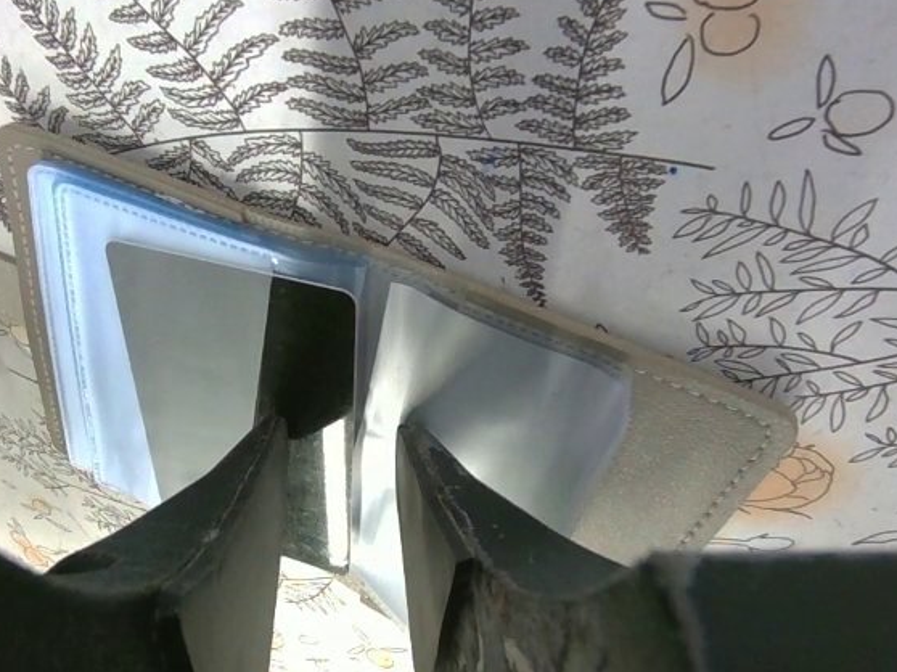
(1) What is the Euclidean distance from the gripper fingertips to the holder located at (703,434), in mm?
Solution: 70 mm
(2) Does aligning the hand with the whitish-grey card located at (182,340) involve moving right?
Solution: No
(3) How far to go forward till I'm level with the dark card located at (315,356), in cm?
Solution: 0.9 cm
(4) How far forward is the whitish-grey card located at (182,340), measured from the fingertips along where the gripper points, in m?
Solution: 0.019 m
